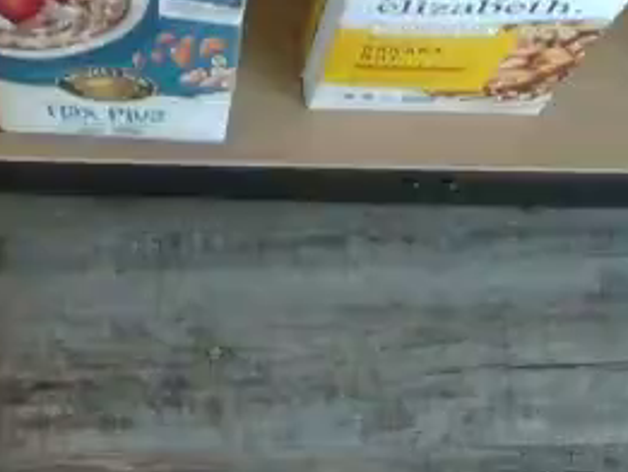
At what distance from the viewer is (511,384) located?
2.843 feet

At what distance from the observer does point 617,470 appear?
86.0cm

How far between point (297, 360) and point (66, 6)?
288 mm

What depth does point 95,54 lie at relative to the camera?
69.2 centimetres

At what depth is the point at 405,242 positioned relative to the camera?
2.896 ft

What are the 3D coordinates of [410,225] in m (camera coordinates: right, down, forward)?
(0.058, -0.006, 0.886)

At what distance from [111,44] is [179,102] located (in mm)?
67

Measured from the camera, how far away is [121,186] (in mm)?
848

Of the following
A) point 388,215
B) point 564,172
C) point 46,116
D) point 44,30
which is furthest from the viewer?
point 388,215

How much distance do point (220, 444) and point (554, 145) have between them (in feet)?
0.83

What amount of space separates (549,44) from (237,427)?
11.14 inches

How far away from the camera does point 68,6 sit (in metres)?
0.65

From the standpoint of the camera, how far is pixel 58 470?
827mm

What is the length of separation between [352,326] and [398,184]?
0.293ft

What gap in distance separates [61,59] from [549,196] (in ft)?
1.05

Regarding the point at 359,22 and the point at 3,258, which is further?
the point at 3,258

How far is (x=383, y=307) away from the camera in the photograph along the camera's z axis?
871 mm

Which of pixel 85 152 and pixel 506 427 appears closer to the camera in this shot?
pixel 85 152

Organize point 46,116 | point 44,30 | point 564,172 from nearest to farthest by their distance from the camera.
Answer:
point 44,30, point 46,116, point 564,172

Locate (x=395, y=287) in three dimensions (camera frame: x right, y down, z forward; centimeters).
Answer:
(4.9, 3.1, 87.5)

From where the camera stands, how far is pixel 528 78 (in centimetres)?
76.8

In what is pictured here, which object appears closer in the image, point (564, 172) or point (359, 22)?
point (359, 22)

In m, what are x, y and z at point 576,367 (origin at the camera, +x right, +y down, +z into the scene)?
(0.155, 0.078, 0.873)
